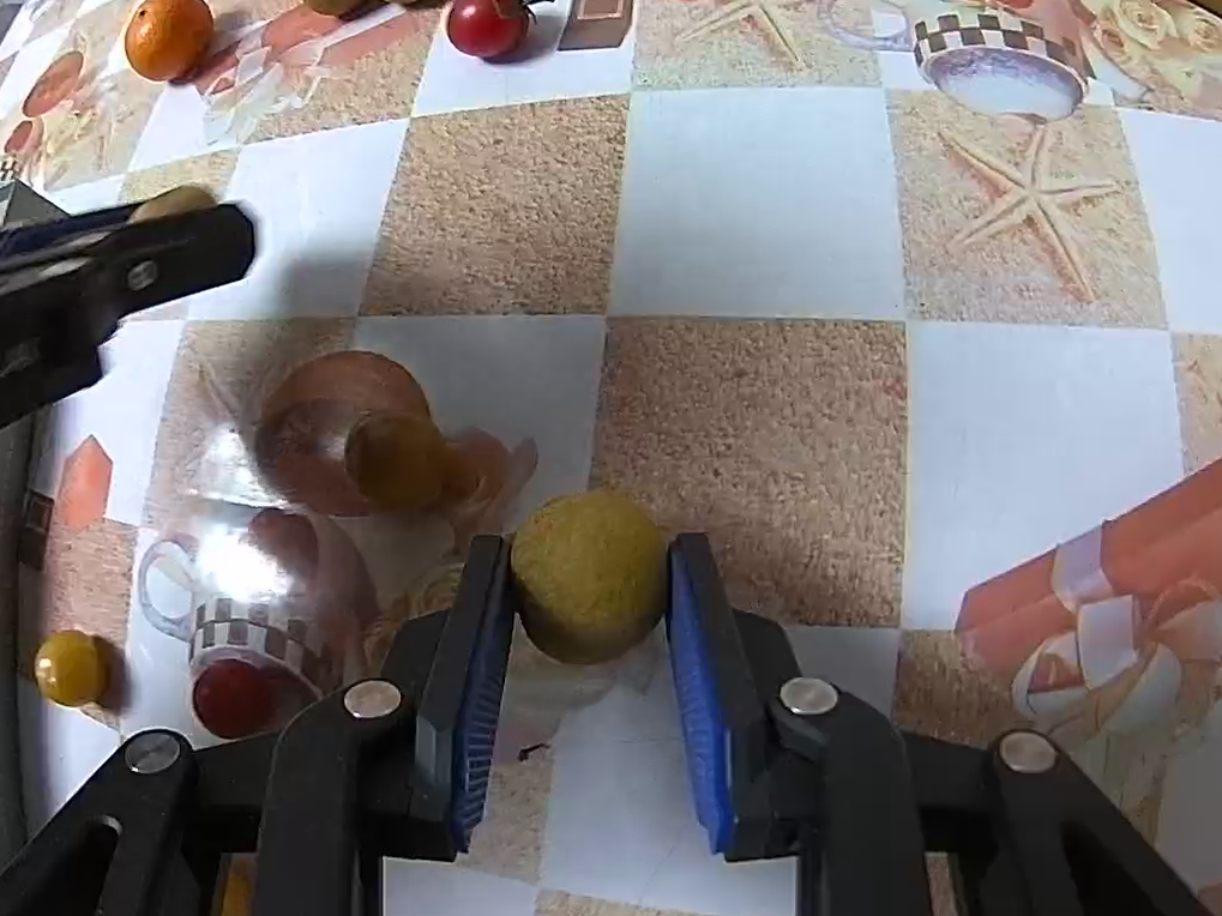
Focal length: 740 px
Q: In the real world, how wide is the yellow-green round fruit located at (590,592)?
[A] 2.3 centimeters [B] 3.8 centimeters
A: A
Q: Can you estimate how far the yellow-green round fruit located at (590,592) is from the brown fruit located at (396,460)?
[A] 14.9 centimeters [B] 6.2 centimeters [C] 9.6 centimeters
A: B
Q: i need the depth for the yellow-green round fruit located at (590,592)
[A] 10.4 centimeters [B] 3.0 centimeters [C] 5.6 centimeters
A: A
Q: Could you work out the distance between the yellow tomato located at (70,664) and the red tomato located at (234,697)?
[A] 1.7 centimeters [B] 0.8 centimeters [C] 6.8 centimeters [D] 3.4 centimeters
A: C
Q: From where this photo was taken, how far away is the yellow tomato located at (70,664)?
[A] 29.0 centimeters [B] 52.6 centimeters [C] 16.0 centimeters [D] 95.5 centimeters
A: C
